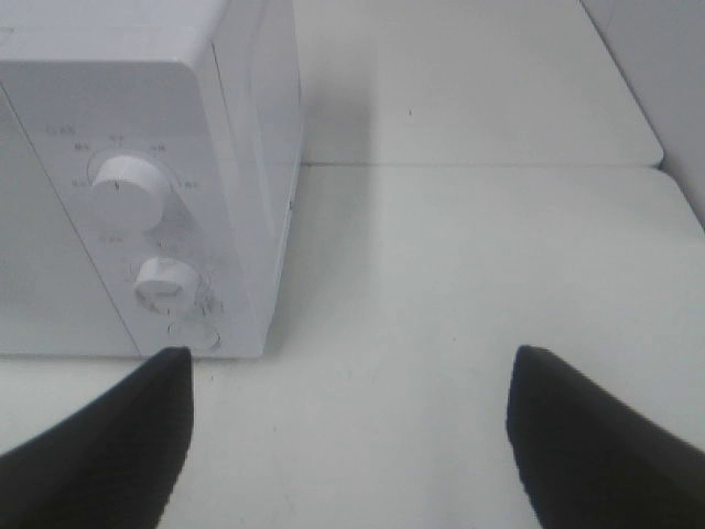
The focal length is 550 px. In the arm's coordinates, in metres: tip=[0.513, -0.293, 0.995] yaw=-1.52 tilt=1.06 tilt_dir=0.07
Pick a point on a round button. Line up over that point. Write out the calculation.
Round button: pixel (130, 190)
Going straight down, the gripper lands: below the image
Gap right in the image ≈ -0.108 m
Gap up in the image ≈ 0.144 m
Image right, in the arm's axes = (cos(yaw), sin(yaw)) = (cos(-1.52), sin(-1.52)) = (0.051, -0.999)
Image up, in the arm's axes = (-sin(yaw), cos(yaw)) = (0.999, 0.051)
Move = gap right * image right + gap up * image up = -0.108 * (0.051, -0.999) + 0.144 * (0.999, 0.051) = (0.138, 0.115) m
Goal = tip + move = (0.513, -0.293) + (0.138, 0.115) = (0.651, -0.178) m
Distance to move = sqrt(0.138^2 + 0.115^2) = 0.180 m
Lined up before the move (within 0.02 m)? 0.180 >= 0.02, so no
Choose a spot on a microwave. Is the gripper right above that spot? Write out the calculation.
Microwave: pixel (150, 115)
Going straight down, the gripper lands: below the image
Gap right in the image ≈ -0.094 m
Gap up in the image ≈ 0.162 m
Image right, in the arm's axes = (cos(yaw), sin(yaw)) = (cos(-1.52), sin(-1.52)) = (0.051, -0.999)
Image up, in the arm's axes = (-sin(yaw), cos(yaw)) = (0.999, 0.051)
Move = gap right * image right + gap up * image up = -0.094 * (0.051, -0.999) + 0.162 * (0.999, 0.051) = (0.157, 0.102) m
Goal = tip + move = (0.513, -0.293) + (0.157, 0.102) = (0.670, -0.191) m
Distance to move = sqrt(0.157^2 + 0.102^2) = 0.187 m
Lined up (within 0.02 m)? 0.187 >= 0.02, so no
